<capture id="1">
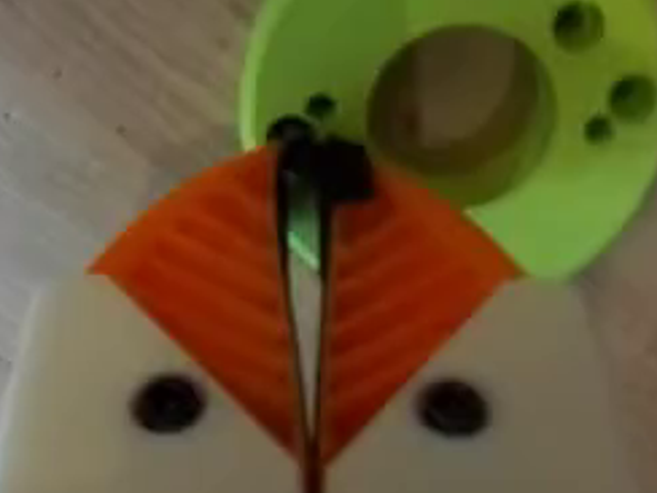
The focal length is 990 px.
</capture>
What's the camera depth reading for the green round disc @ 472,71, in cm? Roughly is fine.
About 21 centimeters.
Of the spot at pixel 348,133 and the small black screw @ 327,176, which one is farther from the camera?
The spot at pixel 348,133 is the farther one.
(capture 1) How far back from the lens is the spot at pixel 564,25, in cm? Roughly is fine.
20 centimeters from the camera.
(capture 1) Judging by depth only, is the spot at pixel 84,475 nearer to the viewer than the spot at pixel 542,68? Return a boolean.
true
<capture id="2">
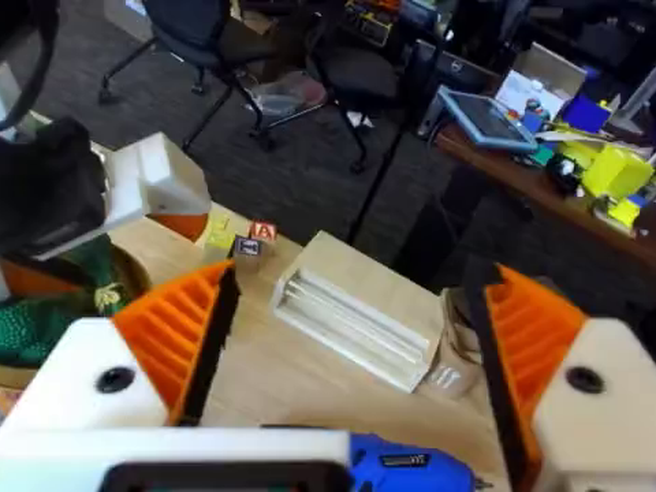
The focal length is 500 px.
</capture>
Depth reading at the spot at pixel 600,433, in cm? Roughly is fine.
Estimated at 10 centimeters.
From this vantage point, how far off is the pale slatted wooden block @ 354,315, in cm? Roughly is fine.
Its depth is about 56 centimeters.
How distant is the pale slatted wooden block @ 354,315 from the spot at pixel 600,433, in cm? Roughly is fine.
Just about 46 centimeters.
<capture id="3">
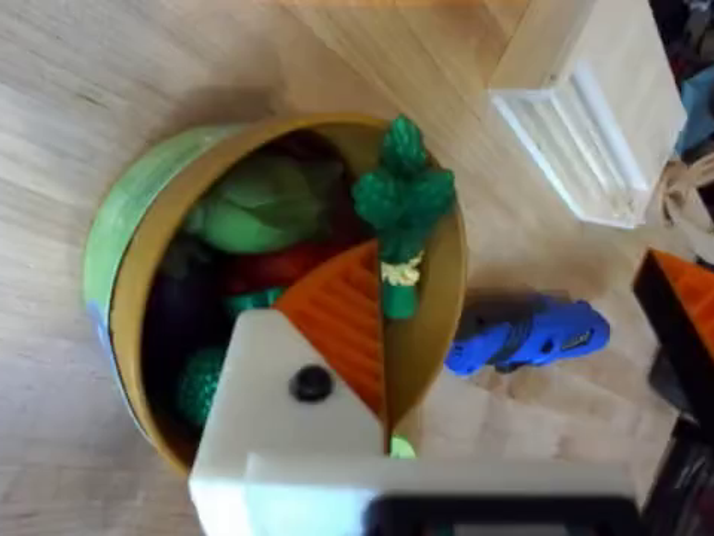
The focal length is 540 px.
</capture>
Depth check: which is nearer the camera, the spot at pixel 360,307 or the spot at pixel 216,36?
The spot at pixel 360,307, it seems.
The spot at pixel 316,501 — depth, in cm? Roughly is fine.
9 centimeters, roughly.
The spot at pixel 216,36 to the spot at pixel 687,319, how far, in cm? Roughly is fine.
It comes to 22 centimeters.
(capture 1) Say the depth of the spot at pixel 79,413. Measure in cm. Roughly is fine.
14 centimeters from the camera.
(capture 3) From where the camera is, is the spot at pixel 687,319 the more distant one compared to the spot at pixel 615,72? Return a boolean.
false
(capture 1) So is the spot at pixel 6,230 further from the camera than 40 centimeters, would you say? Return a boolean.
false
